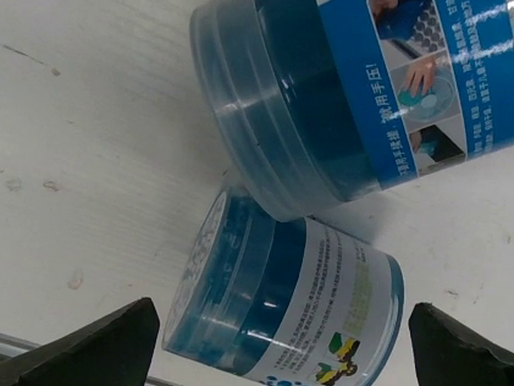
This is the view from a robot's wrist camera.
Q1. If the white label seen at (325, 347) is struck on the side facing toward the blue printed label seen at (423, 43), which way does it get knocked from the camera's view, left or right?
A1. left

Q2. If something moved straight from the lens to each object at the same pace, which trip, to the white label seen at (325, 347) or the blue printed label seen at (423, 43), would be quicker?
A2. the blue printed label

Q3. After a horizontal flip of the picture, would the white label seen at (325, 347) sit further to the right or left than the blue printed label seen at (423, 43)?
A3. right

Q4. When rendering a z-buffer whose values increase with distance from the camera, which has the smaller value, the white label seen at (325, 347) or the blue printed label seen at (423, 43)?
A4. the blue printed label

